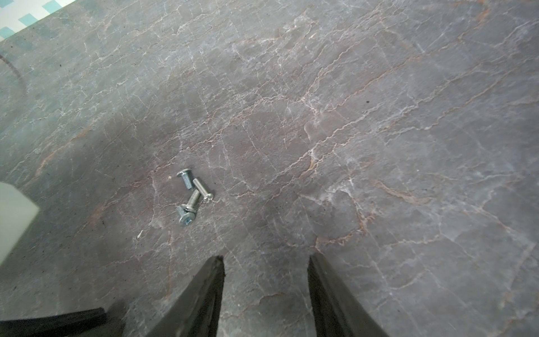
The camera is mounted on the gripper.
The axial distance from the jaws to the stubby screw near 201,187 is 6.3 cm.
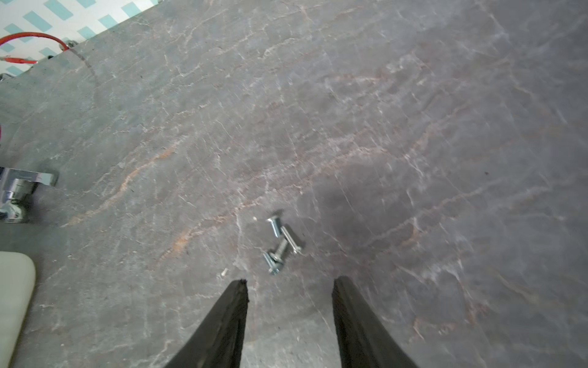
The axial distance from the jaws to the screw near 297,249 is 5.4 cm.
